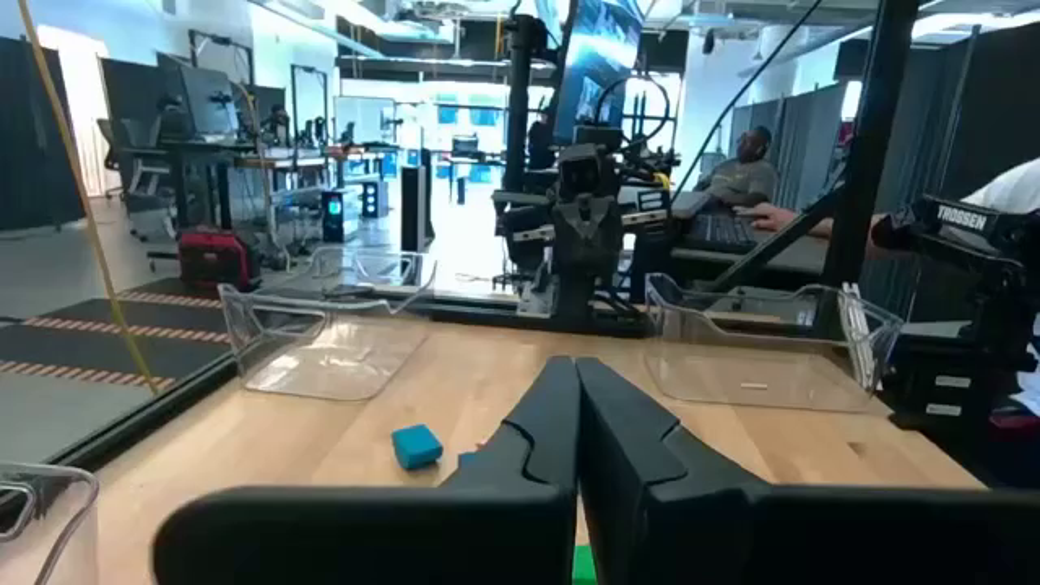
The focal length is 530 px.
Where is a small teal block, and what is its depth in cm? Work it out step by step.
Pixel: (416, 446)
Edge pixels: (395, 453), (436, 439)
Span in the image = √((436 - 395)² + (453 - 439)²) = 43 px
Real span ≈ 3.5 cm
Distance = focal length × real span / span in the image = 530 × 3.5 / 43 = 43.1 cm
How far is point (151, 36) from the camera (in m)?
4.31
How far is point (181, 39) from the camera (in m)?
4.42
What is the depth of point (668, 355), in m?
0.65
